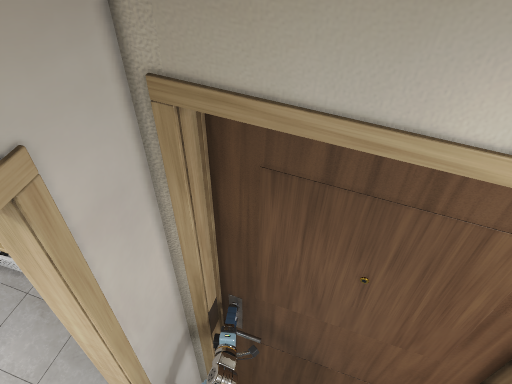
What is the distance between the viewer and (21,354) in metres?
2.418

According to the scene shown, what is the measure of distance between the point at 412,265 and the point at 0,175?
2.734ft

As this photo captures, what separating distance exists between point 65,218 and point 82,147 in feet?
0.401

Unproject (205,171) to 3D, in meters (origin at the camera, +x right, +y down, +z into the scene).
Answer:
(-0.117, -0.047, 0.936)

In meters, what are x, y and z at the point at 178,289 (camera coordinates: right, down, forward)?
(-0.250, 0.314, 1.301)

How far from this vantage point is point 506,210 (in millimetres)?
745

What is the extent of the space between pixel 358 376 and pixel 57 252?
4.031ft

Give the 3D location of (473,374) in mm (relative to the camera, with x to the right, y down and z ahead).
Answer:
(642, 539, 1194)

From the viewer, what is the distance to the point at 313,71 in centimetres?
59.4

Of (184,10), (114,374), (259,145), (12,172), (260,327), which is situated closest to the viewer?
(12,172)

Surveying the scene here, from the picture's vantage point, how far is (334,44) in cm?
55.5

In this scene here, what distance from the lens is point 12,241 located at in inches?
26.10

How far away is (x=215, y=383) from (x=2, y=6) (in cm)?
103.2

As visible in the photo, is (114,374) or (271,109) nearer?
(271,109)

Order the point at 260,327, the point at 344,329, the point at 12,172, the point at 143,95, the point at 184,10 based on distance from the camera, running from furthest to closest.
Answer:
the point at 260,327, the point at 344,329, the point at 143,95, the point at 184,10, the point at 12,172

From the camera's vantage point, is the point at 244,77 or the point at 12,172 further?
the point at 244,77

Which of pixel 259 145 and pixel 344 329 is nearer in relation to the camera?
pixel 259 145

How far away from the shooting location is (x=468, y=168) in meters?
0.604

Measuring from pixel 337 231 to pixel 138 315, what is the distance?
0.562m

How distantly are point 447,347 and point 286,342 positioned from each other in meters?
0.572

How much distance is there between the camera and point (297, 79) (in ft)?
2.011

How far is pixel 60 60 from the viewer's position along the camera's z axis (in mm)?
574

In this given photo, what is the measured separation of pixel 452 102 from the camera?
1.818 feet
